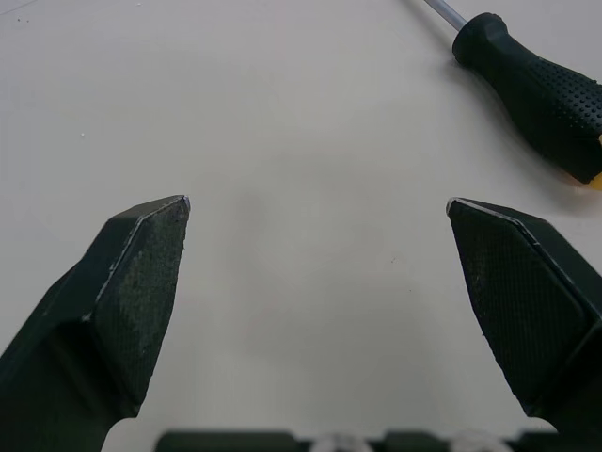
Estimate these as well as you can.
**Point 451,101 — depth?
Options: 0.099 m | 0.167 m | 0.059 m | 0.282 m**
0.167 m

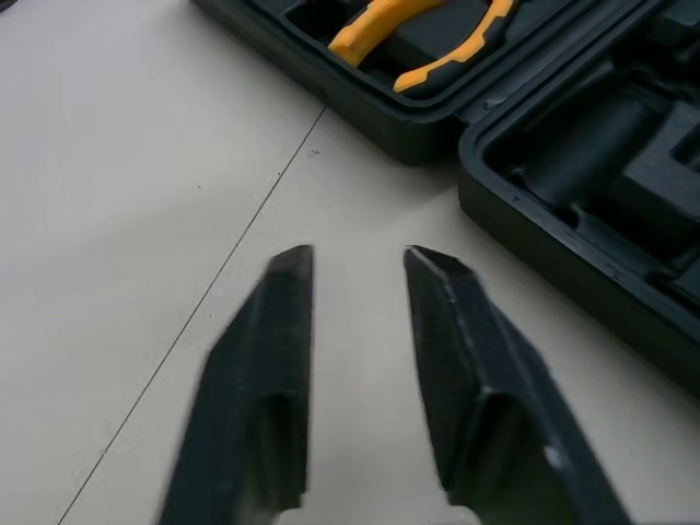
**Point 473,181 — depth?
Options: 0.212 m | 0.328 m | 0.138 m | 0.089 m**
0.138 m

